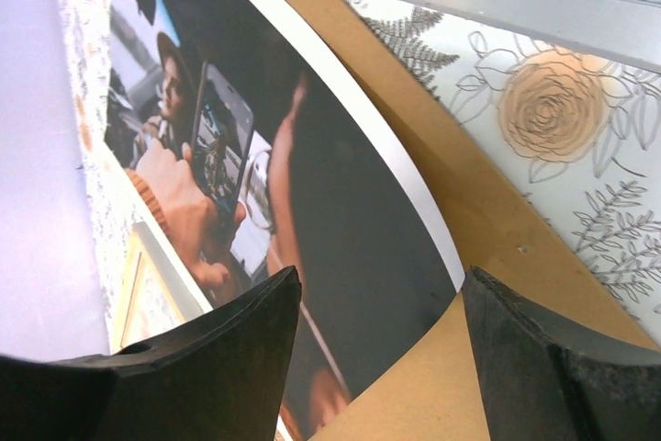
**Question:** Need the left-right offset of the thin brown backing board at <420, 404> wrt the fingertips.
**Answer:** 23 millimetres to the right, more or less.

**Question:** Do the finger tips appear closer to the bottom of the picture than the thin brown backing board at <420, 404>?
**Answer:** No.

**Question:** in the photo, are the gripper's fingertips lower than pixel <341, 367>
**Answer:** No.

